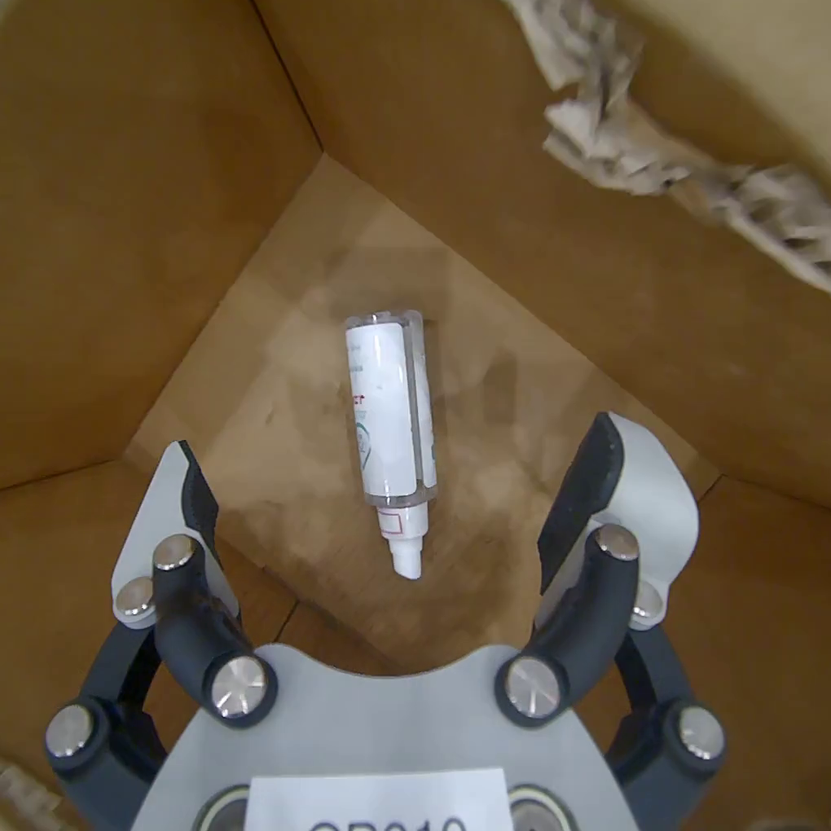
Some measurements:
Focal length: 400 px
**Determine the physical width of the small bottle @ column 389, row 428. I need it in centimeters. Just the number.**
3.8

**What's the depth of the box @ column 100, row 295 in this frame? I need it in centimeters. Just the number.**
15.3

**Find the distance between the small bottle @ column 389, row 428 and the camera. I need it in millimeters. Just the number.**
192

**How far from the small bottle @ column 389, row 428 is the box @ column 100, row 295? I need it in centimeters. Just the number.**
13.3

